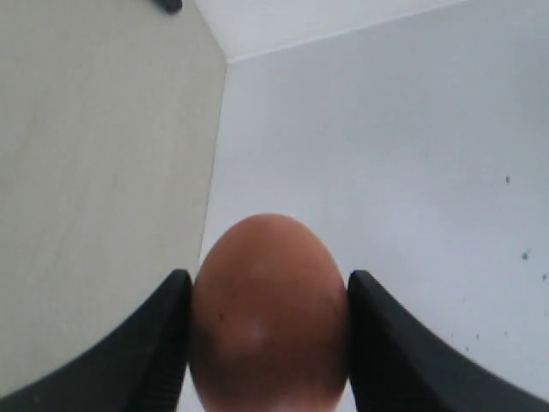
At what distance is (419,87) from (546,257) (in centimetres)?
28.0

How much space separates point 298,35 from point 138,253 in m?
0.486

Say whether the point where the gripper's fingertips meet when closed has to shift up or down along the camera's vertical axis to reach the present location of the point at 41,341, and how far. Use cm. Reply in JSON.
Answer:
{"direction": "down", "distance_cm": 9.3}

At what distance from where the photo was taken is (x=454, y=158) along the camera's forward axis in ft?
1.757

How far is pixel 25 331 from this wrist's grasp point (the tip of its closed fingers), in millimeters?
302

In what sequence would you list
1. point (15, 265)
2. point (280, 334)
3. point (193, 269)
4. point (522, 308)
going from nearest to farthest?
point (280, 334) → point (15, 265) → point (522, 308) → point (193, 269)

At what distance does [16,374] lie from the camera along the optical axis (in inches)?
12.74

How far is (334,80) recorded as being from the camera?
67.8cm

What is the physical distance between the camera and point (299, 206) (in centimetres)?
58.9

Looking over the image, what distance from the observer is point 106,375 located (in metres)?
0.069

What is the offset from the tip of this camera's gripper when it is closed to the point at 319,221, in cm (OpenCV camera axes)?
(6.2, 1.3, 44.6)

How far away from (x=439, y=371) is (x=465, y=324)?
423mm

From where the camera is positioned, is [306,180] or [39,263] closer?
[39,263]

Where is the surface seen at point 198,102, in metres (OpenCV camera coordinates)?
(-0.122, -0.140, 0.691)

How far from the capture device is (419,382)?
7.1 centimetres

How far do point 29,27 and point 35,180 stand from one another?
14.2 centimetres

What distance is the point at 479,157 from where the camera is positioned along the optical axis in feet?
1.714

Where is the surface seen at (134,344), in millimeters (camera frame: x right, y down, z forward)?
(-26, 29, 79)

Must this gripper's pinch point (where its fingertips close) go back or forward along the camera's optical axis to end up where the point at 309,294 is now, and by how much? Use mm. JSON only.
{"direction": "back", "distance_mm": 21}

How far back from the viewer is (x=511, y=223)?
1.552 ft

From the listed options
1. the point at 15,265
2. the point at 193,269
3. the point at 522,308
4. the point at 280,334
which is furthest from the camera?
the point at 193,269

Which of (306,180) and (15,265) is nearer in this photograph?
(15,265)

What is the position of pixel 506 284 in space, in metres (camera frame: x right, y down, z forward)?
(0.244, 0.101, 0.447)

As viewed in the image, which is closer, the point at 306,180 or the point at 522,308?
the point at 522,308

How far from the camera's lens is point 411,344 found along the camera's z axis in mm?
82

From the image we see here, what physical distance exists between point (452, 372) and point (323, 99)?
2.035 ft

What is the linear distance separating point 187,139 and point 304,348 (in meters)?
0.566
